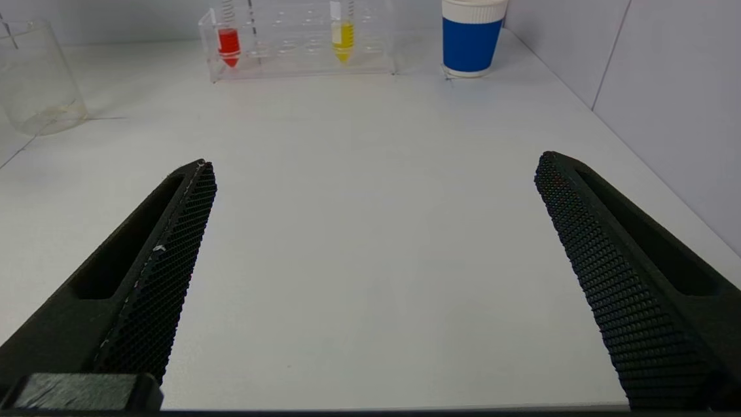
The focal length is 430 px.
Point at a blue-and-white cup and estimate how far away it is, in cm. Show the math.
Location: (474, 5)
Endpoints: (442, 31), (499, 31)
Span in pixels = 499 − 442 = 57 px
Physical span ≈ 6.4 cm
Distance from the camera = focal length × physical span ÷ span in pixels = 430 × 6.4 ÷ 57 = 48.3 cm
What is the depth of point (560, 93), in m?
0.485
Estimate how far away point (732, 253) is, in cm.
28.4
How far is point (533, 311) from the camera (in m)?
0.253
